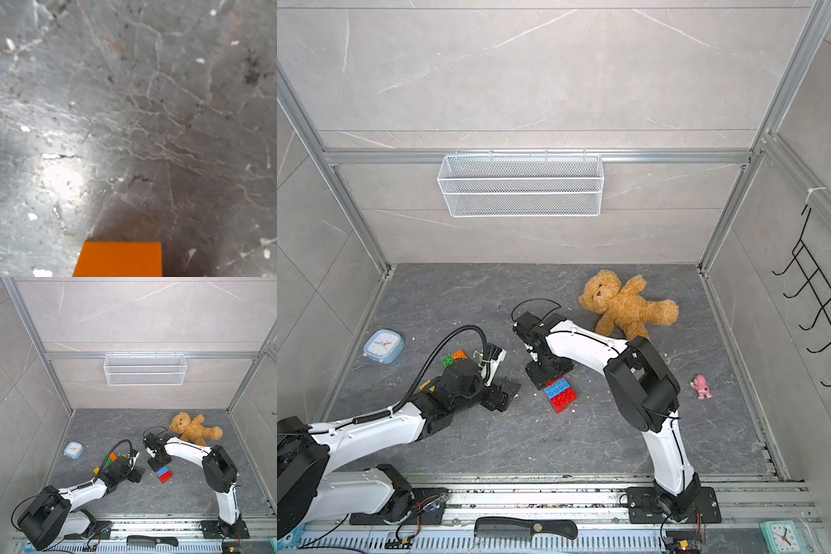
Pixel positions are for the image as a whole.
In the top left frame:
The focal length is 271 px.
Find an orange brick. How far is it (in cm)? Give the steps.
Pixel: (119, 260)
Edge pixels: (77, 260), (161, 260)
Span in the image = 161 - 77 = 84 px
True span ≈ 3.1 cm
Distance = focal length × true span / span in the image = 271 × 3.1 / 84 = 10.0 cm
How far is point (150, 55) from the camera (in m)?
0.085
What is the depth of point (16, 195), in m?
0.102
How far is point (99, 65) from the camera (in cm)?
8.6
